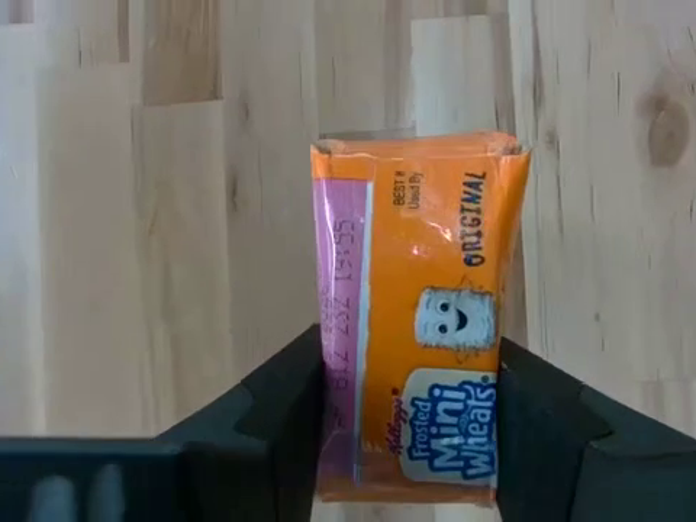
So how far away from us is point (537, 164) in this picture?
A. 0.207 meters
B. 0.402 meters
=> A
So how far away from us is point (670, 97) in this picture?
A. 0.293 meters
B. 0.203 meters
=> B
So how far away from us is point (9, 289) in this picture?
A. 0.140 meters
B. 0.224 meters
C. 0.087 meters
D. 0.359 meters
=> B
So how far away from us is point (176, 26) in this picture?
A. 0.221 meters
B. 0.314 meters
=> A
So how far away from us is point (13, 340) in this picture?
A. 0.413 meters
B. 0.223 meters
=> B
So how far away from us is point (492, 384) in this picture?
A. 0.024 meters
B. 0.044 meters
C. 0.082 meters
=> C
